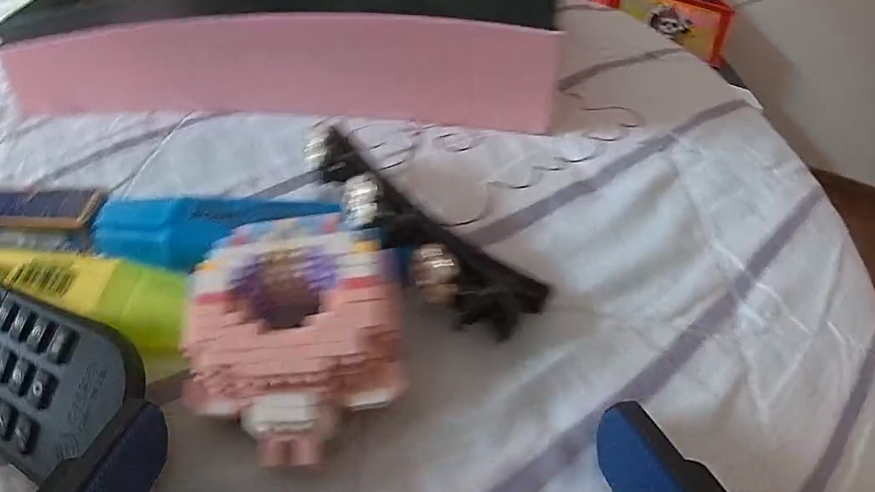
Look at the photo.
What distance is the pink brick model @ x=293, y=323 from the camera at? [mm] It's about 119 millimetres away.
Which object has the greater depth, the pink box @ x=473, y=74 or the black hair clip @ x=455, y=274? The pink box, it's more distant.
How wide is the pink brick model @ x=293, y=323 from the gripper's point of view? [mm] About 50 millimetres across.
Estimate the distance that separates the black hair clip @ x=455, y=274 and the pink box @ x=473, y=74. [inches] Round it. 4 inches or so.
